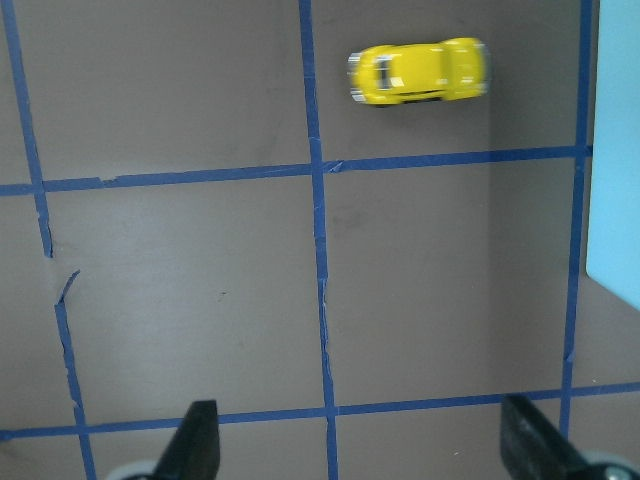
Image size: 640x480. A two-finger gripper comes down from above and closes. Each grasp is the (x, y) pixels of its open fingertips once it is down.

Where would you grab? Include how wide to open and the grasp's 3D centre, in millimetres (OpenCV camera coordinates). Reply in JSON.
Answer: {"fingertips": [[416, 33], [420, 115]], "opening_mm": 66, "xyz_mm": [78, -136, 390]}

